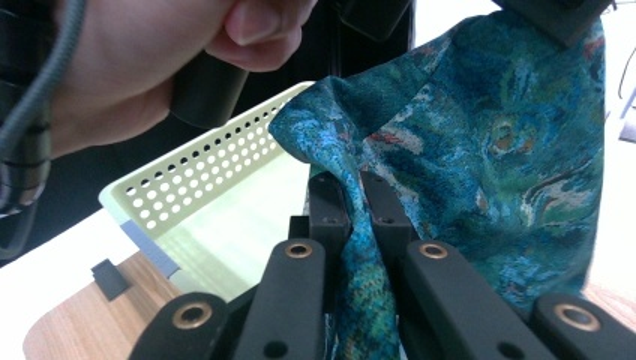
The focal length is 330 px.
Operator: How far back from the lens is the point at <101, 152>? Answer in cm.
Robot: About 96.6 centimetres from the camera.
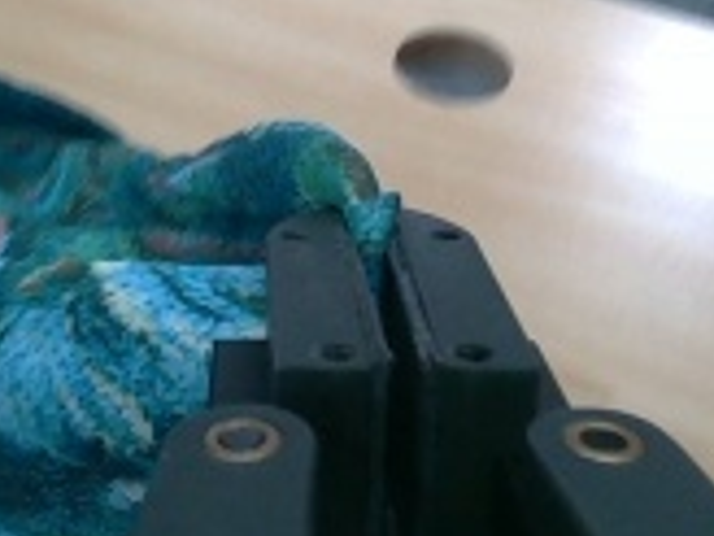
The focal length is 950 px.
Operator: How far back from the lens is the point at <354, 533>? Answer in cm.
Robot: About 8.2 centimetres from the camera.
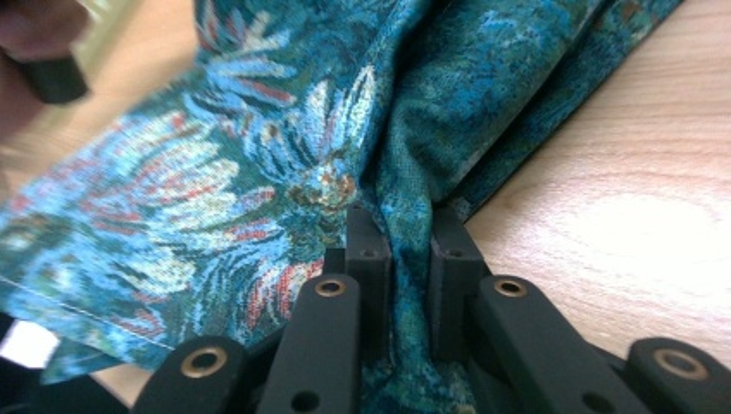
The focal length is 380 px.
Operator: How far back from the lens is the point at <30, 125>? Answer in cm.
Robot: About 21.2 centimetres from the camera.
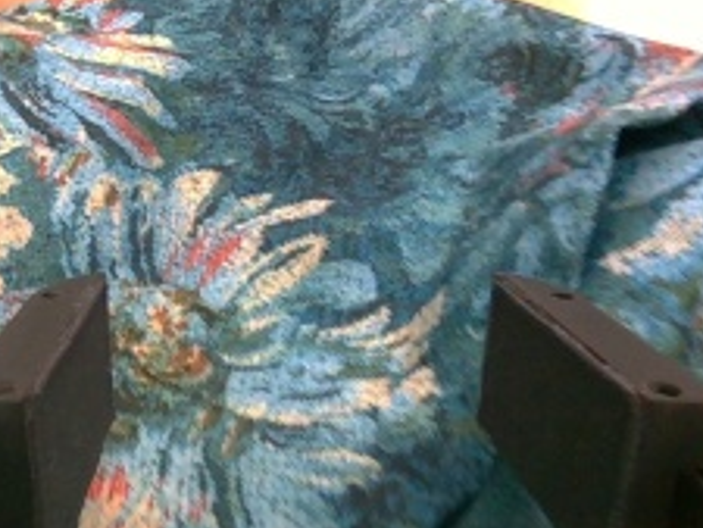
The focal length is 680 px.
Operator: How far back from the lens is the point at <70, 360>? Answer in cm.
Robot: About 7.5 centimetres from the camera.
